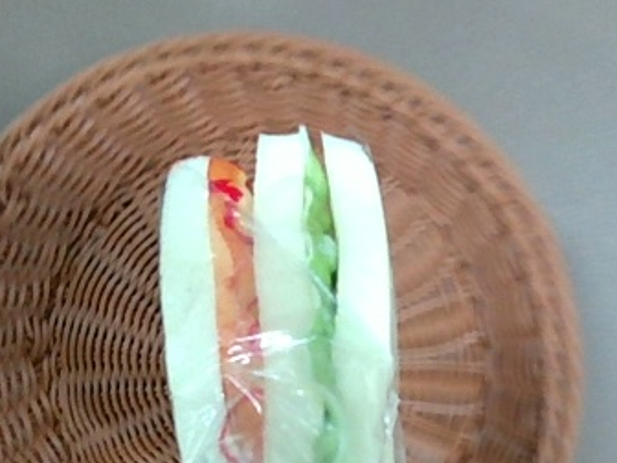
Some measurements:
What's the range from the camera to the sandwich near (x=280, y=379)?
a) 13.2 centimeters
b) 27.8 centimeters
a)
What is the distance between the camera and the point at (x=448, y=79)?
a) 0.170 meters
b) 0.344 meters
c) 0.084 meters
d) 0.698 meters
b)
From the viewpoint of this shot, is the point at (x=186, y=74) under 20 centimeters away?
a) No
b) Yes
a)
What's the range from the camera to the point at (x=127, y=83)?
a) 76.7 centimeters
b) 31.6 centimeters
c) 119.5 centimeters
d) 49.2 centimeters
b)
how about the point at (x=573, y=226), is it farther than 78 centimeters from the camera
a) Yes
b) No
b)
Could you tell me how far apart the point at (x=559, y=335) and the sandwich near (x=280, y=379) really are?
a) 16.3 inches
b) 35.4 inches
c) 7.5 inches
c)
